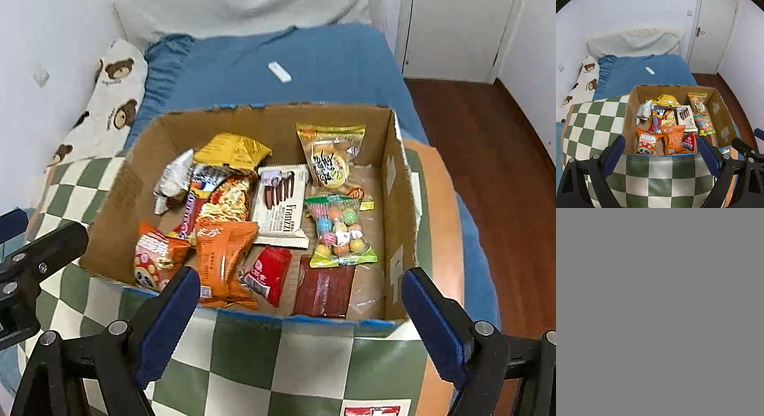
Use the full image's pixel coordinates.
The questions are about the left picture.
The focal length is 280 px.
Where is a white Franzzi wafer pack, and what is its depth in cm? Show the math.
Pixel: (282, 205)
Edge pixels: (254, 205), (303, 205)
Size in the image = 303 − 254 = 49 px
Actual size ≈ 6.3 cm
Depth = focal length × actual size ÷ size in the image = 280 × 6.3 ÷ 49 = 36.0 cm
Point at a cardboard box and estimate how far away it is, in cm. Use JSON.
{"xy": [397, 203], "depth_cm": 29.2}
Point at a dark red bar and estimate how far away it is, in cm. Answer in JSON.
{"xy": [325, 289], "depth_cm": 29.1}
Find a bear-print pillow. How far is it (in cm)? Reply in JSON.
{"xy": [115, 90], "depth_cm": 108.2}
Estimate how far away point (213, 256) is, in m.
0.296
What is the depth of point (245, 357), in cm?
27.5
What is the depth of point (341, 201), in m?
0.340
